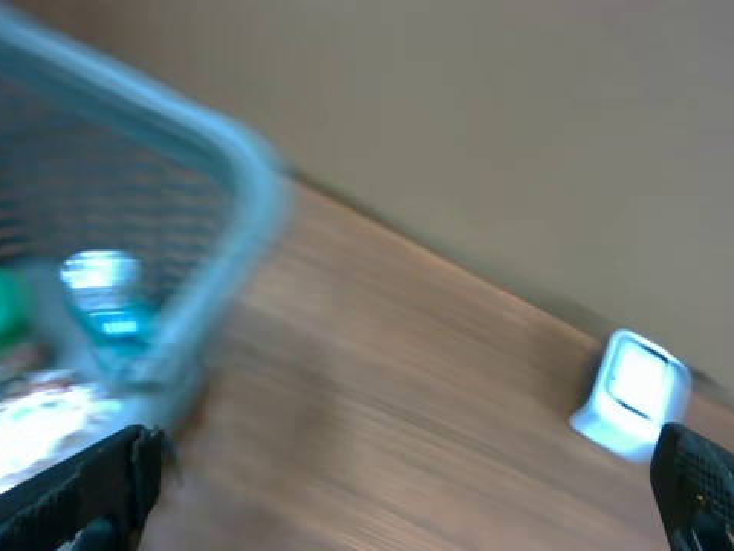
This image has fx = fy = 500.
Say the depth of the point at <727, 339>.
60.7 cm

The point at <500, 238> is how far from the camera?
64.3 cm

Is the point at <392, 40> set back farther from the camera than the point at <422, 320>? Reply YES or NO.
NO

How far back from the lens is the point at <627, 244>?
56.9 cm

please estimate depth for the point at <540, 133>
51.7 cm

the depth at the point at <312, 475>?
50.1 cm

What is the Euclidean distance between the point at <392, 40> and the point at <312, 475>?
44.9 cm

